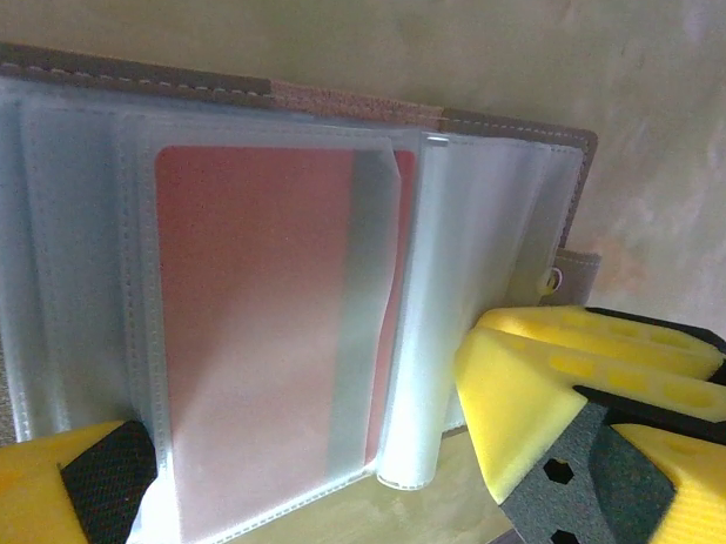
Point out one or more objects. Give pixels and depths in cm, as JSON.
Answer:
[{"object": "red-pink credit card", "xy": [261, 346], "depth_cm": 9.8}]

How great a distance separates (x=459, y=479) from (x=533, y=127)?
5.11 inches

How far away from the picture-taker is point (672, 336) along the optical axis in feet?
0.421

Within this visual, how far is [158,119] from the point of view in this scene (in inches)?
2.88

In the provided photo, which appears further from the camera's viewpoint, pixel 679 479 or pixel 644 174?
pixel 644 174

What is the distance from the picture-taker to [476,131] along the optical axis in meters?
0.122

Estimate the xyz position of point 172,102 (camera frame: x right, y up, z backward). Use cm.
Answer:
(-3.5, 3.1, -8.3)

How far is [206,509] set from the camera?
0.105 meters

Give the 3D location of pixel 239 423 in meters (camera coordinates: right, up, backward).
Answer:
(-0.027, -0.033, -0.102)

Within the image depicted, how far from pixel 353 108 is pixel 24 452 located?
0.089 metres

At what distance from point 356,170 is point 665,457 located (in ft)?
0.246

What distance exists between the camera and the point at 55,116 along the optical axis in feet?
0.225

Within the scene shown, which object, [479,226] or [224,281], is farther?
[479,226]

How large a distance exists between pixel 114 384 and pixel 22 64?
5.6cm

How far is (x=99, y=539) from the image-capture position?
0.254 ft

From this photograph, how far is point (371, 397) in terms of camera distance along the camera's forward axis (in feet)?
0.412

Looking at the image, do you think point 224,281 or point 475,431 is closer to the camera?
point 224,281

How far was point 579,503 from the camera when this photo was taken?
97 millimetres
